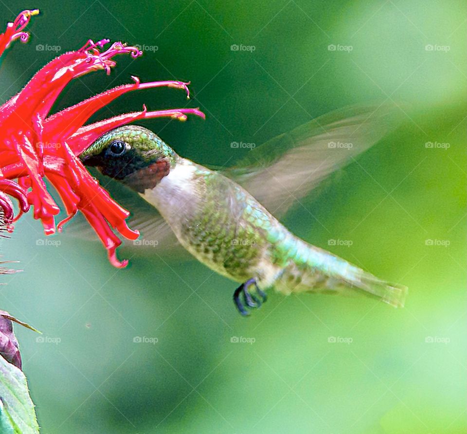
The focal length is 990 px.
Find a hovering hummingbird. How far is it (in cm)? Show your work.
Location: (242, 215)
Edges: (84, 164), (405, 288)
Apparent span = sqrt((405 - 84)^2 + (288 - 164)^2) = 344 px
Real span: about 7.0 cm
Depth = focal length * real span / apparent span = 990 * 7.0 / 344 = 20.1 cm
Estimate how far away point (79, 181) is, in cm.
15.6
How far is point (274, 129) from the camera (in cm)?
26.3
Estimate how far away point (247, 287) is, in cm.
20.7
